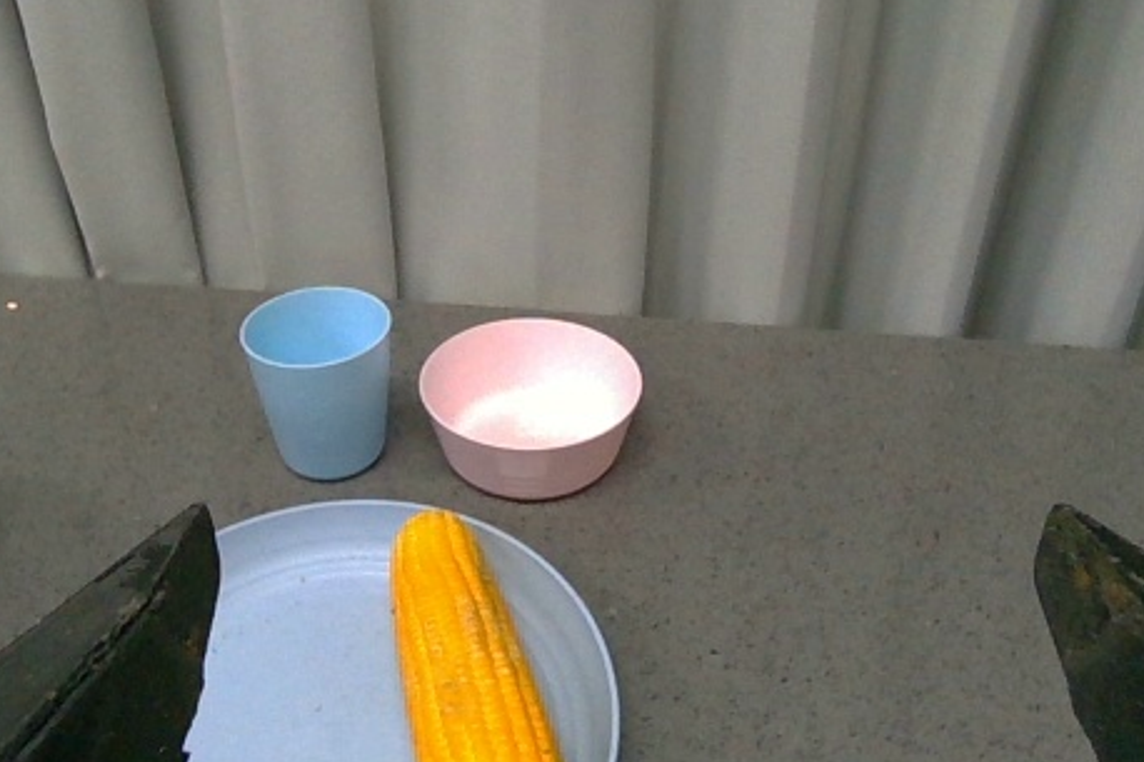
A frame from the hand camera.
Is a finger opening of 23cm wide enough for the bowl at x=528, y=395?

yes

In terms of the image's left and right, which way does the bowl at x=528, y=395 go to reach the cup?

left

Would the cup be narrow enough to fit between fingers spread 4.7cm apart?

no

